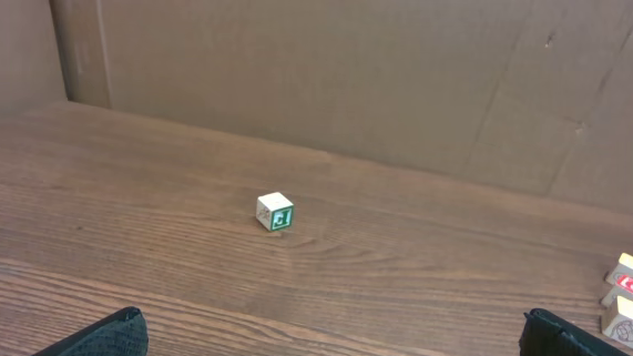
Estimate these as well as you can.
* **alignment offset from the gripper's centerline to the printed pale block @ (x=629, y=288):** Right: 30.6 centimetres, down: 16.8 centimetres
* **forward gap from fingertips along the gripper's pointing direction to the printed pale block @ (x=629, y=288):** 21.5 centimetres
